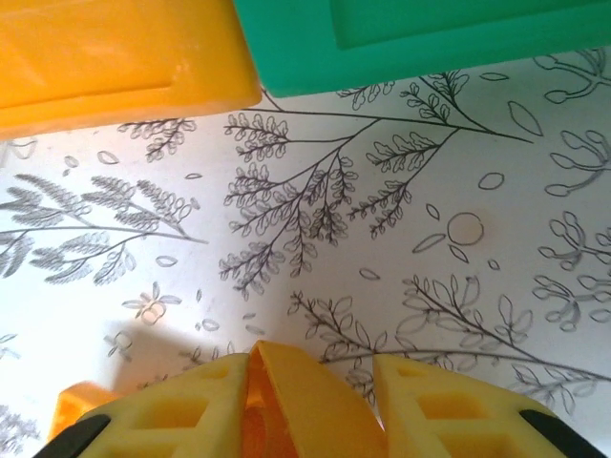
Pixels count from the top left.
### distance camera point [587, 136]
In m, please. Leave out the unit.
0.091

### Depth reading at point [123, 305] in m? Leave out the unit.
0.118

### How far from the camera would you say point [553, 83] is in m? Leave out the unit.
0.091

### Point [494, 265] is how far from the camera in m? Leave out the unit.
0.097

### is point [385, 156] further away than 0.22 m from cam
nope

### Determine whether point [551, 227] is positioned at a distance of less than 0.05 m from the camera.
nope

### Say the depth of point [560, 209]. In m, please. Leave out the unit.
0.093

